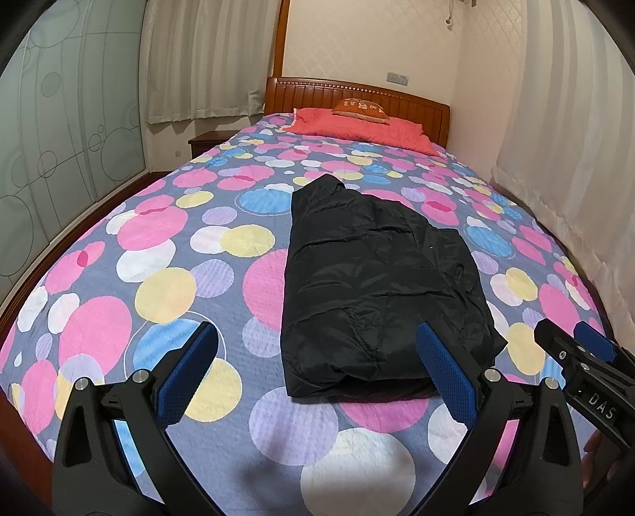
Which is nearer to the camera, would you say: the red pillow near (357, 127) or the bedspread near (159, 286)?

Going with the bedspread.

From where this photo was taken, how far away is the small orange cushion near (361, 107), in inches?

Depth: 50.5 in.

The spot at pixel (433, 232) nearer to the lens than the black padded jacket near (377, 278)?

No

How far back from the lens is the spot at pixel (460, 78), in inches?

Roughly 48.3 in from the viewpoint.

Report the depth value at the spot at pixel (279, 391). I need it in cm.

I'd estimate 22.5 cm.

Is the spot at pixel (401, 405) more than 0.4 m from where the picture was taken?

No

